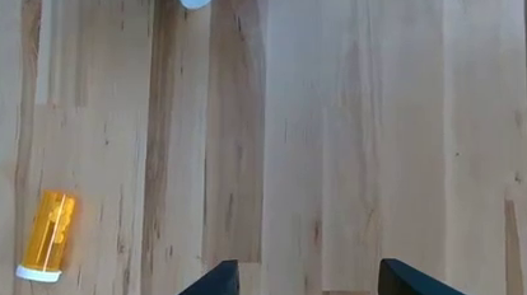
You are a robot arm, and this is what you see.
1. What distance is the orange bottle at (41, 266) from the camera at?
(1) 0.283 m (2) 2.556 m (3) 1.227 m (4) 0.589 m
1
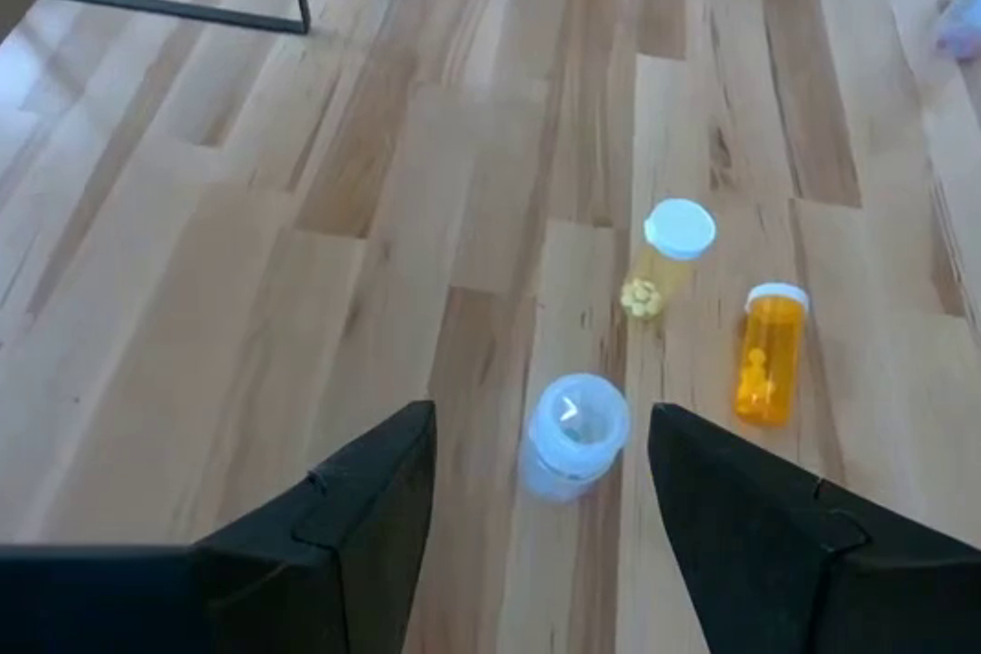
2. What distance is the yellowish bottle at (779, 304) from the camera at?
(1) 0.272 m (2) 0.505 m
1
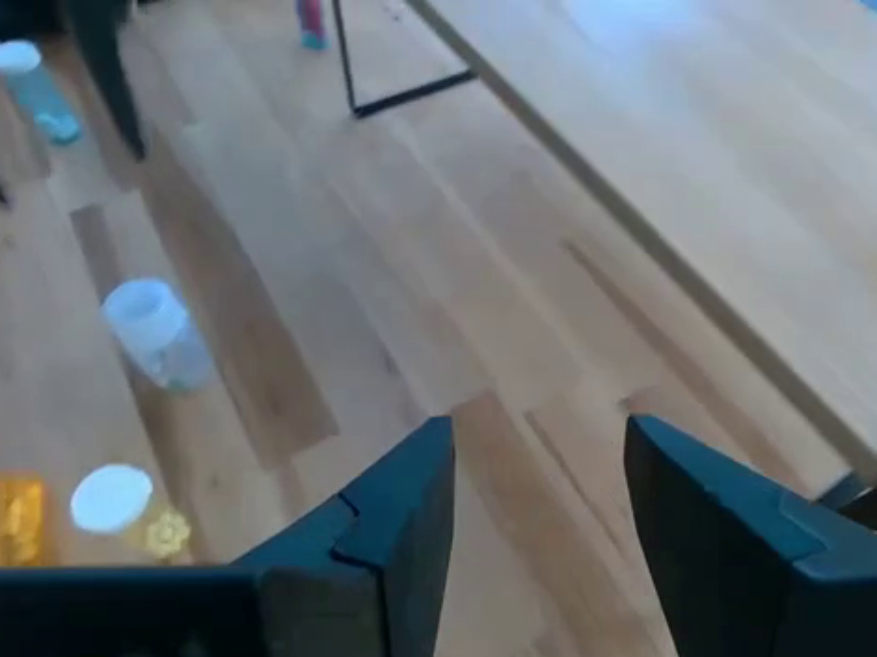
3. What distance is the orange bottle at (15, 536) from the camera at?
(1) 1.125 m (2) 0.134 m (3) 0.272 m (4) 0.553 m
3
